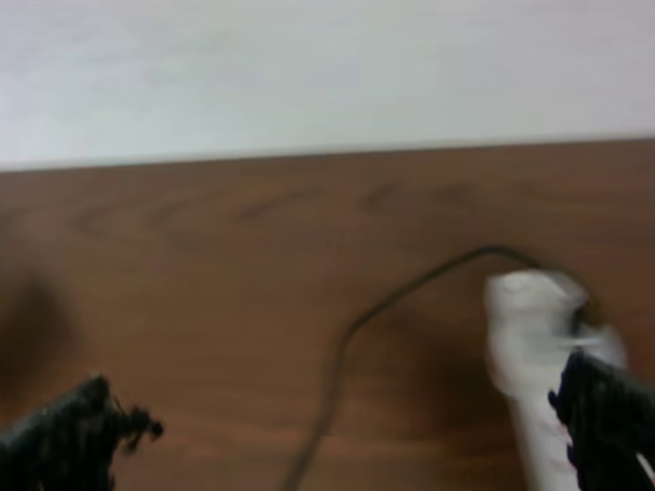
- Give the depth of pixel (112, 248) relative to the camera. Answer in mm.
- 480 mm
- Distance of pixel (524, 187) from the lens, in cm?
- 47 cm
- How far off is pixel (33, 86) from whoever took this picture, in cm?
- 50 cm
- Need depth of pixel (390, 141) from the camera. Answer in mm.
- 532 mm
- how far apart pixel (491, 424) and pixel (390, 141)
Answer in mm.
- 335 mm
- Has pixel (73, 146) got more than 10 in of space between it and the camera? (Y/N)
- Y
